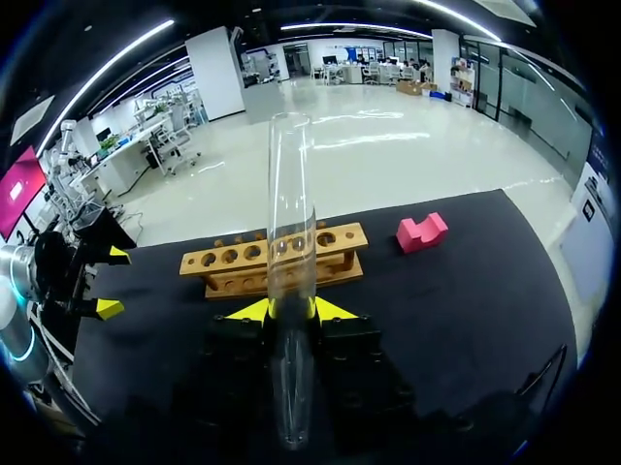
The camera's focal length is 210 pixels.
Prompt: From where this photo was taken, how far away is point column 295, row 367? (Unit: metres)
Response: about 0.09 meters

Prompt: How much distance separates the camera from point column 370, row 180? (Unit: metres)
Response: about 1.78 meters

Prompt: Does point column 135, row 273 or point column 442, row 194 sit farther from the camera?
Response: point column 442, row 194

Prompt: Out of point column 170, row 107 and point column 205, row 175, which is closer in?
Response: point column 205, row 175

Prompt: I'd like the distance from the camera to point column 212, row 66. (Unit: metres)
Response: about 3.27 meters

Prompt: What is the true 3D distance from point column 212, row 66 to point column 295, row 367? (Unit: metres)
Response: about 5.24 meters

